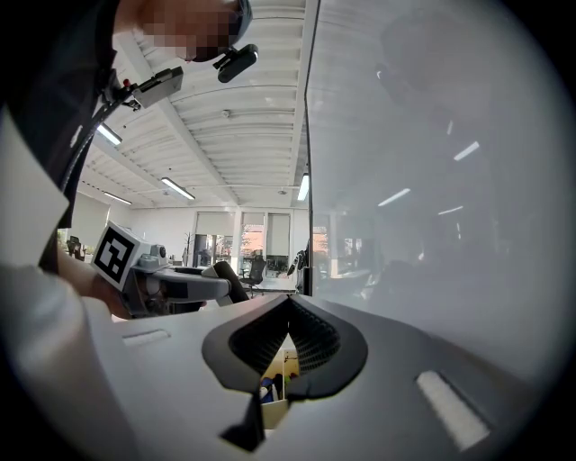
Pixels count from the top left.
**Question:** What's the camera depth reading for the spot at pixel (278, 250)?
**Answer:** It's about 3.61 metres away.

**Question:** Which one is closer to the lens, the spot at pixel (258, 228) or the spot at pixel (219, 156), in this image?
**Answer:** The nearer one is the spot at pixel (219, 156).

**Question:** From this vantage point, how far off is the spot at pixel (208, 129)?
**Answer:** The spot at pixel (208, 129) sits about 1.56 metres away.

